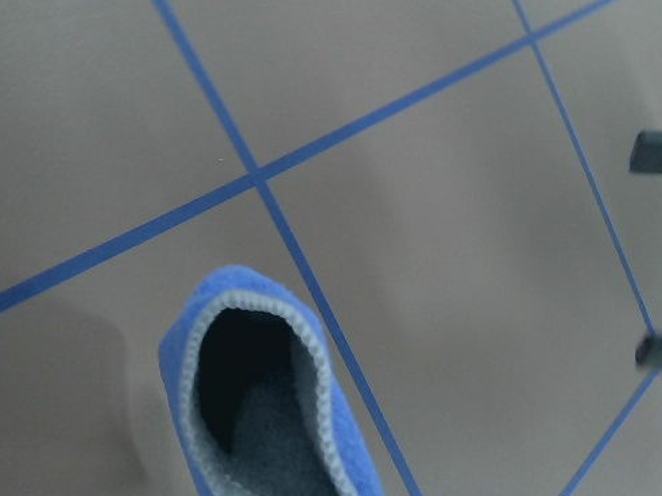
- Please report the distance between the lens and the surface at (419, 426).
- roughly 0.506 m
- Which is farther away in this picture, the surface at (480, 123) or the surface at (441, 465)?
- the surface at (480, 123)
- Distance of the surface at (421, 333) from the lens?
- roughly 0.520 m
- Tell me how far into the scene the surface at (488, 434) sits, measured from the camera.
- roughly 0.552 m
